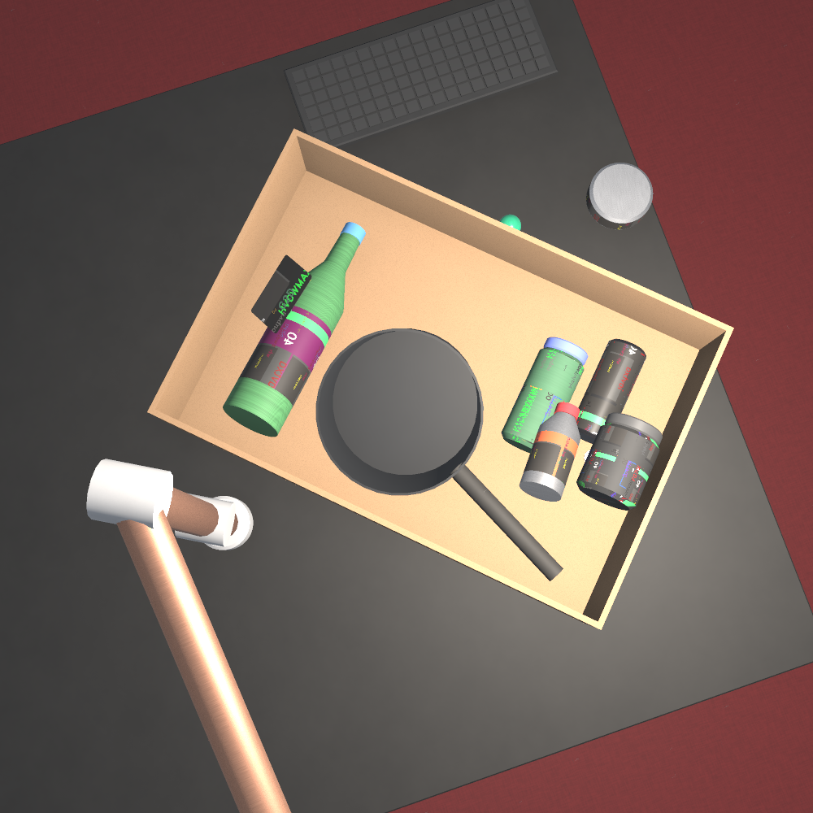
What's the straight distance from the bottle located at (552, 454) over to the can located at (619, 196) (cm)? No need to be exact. around 38 centimeters
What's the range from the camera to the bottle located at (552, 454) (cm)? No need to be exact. around 121 centimeters
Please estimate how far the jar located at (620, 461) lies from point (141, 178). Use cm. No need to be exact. around 75 centimeters
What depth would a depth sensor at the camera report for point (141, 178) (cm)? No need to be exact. around 139 centimeters
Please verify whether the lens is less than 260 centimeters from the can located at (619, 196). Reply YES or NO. YES
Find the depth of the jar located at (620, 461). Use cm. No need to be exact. around 121 centimeters
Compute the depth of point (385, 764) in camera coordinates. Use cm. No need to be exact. around 127 centimeters
